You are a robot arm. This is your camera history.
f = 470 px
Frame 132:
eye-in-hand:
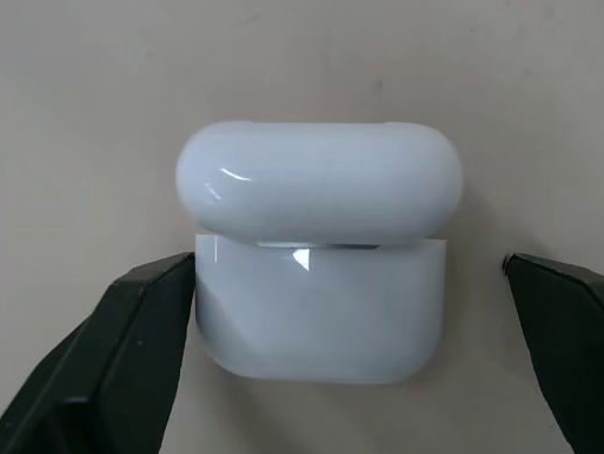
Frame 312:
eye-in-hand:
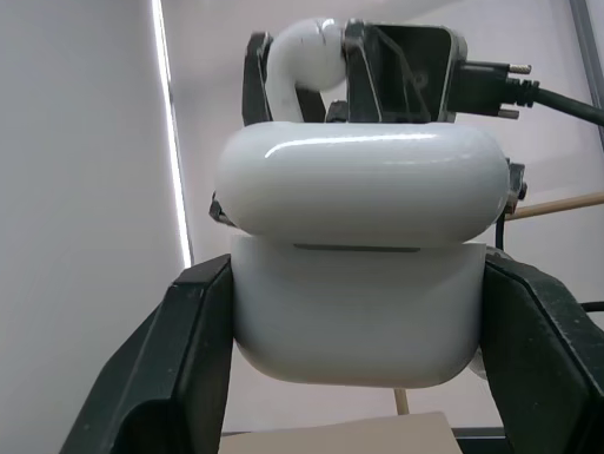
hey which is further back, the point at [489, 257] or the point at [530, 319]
The point at [489, 257]
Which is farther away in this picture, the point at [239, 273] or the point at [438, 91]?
The point at [438, 91]
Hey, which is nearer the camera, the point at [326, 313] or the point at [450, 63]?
The point at [326, 313]
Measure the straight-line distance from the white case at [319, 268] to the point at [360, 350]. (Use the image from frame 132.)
0.017 metres
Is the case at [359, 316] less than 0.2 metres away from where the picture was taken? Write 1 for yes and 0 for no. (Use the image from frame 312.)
1
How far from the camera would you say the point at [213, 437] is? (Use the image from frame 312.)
0.075 metres
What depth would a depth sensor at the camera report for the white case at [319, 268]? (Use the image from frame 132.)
0.084 metres
